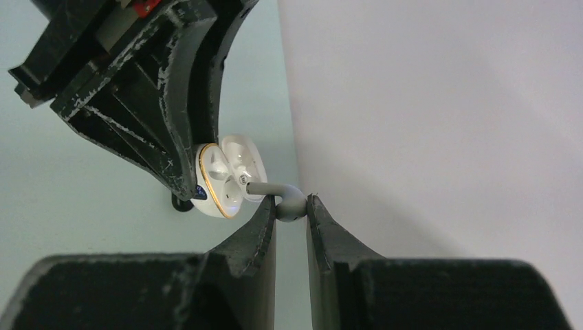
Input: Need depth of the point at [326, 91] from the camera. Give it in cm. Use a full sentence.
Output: From where the picture was taken, the point at [326, 91] is about 69.4 cm away.
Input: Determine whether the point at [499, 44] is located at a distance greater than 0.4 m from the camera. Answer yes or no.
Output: Yes.
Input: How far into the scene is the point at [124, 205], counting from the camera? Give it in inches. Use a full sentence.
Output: From the viewpoint of this photo, the point at [124, 205] is 15.9 in away.
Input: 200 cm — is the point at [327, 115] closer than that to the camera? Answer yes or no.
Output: Yes.
